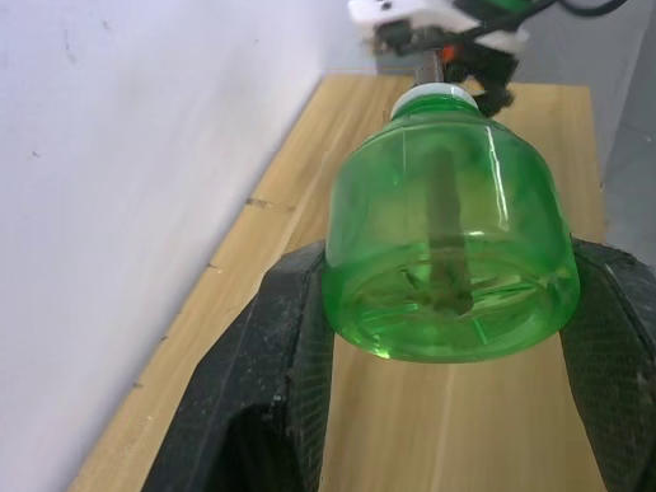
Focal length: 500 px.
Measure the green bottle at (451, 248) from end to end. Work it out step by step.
True size ≈ 5.9 cm
Edge pixels: (451, 85), (451, 361)
Size in the image = 361 - 85 = 276 px
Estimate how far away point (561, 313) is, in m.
0.08
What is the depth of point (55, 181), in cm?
25.8
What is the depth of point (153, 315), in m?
0.34
